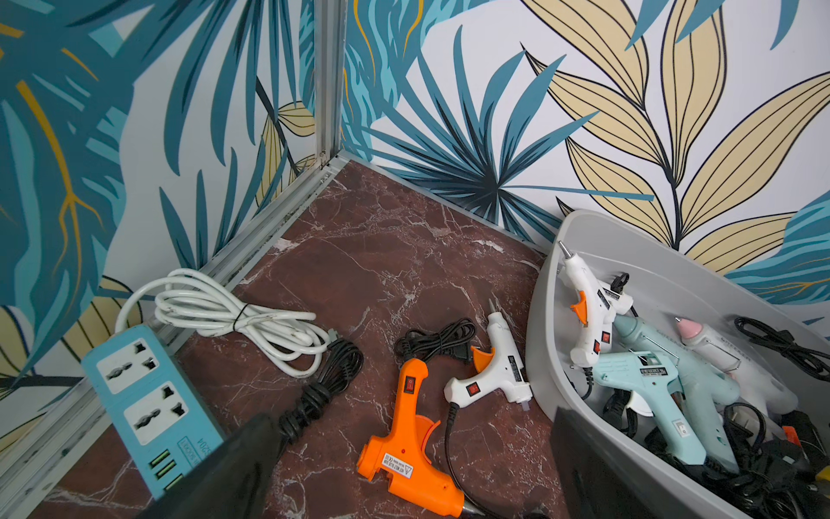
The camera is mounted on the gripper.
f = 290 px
In a Ken Burns effect going from the blue power strip at <168, 429> to the white hot melt glue gun at <499, 366>, does the view drift right or left?
Answer: right
If you cut the picture in two and binned the half without the blue power strip at <168, 429>, which half, right or left, did you bin?
Answer: right
